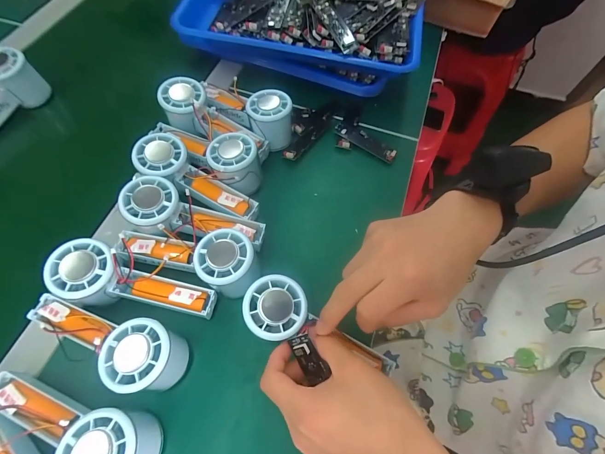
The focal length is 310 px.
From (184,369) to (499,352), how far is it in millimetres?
298

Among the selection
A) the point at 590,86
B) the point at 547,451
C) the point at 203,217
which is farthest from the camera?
the point at 590,86

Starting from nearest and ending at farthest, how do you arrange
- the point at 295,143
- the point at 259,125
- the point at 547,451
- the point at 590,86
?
the point at 547,451, the point at 259,125, the point at 295,143, the point at 590,86

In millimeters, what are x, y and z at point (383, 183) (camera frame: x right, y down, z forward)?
(107, -57, 413)

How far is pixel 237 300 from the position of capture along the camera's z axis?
1.094 ft

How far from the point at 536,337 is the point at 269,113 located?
1.168ft

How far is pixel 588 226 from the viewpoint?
0.24 meters

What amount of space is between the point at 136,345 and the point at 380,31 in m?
0.45

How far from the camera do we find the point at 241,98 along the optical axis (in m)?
0.42

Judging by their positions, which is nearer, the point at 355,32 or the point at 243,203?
the point at 243,203

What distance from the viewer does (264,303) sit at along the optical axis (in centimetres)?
27.8

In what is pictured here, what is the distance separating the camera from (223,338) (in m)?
0.32

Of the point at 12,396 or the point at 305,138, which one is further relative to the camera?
the point at 305,138

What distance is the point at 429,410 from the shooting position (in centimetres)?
35.7

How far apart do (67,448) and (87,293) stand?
0.387ft

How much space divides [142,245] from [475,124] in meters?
1.16

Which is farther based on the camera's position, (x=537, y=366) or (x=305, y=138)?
(x=305, y=138)

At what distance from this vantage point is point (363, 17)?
1.384 feet

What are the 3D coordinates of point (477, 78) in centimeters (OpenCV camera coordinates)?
(58.2, -49.3, 104.0)

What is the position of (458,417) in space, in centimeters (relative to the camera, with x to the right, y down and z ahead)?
(16.3, 19.9, 32.6)

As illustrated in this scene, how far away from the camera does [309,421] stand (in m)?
0.22

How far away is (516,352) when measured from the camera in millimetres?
279

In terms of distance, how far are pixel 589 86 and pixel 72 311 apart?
2.01 m
